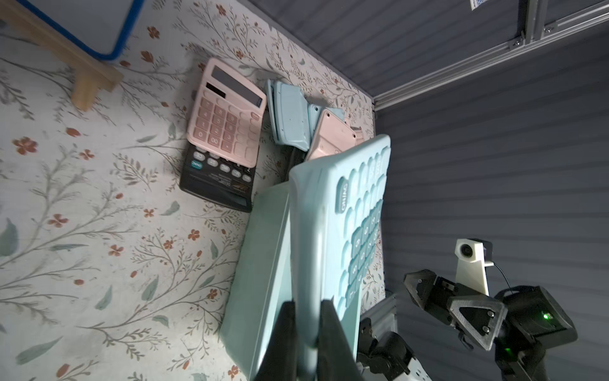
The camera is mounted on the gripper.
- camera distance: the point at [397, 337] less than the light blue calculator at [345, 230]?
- Nope.
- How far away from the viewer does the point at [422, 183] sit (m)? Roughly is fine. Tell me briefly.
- In this image, the depth of the point at [422, 183] is roughly 0.78 m.
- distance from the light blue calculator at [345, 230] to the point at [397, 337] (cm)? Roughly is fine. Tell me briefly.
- Going straight from the light blue calculator at [345, 230] to the point at [397, 337] covers 57 cm.
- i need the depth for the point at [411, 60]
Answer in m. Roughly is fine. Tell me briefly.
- The range from the camera to the point at [411, 60] is 0.68 m.
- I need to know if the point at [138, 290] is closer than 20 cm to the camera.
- Nope.
